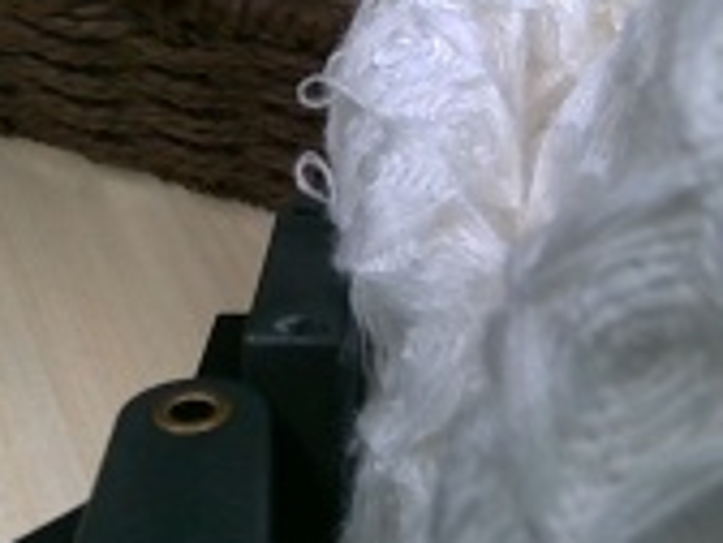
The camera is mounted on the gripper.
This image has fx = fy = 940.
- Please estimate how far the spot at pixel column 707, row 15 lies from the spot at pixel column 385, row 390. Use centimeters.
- About 3.9 centimeters
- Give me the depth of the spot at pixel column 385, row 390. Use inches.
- About 3.1 inches
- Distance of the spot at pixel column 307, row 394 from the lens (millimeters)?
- About 82 millimeters
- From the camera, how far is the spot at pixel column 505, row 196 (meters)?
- About 0.072 meters
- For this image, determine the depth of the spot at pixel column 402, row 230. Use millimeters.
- About 74 millimeters
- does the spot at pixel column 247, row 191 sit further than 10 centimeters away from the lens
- Yes
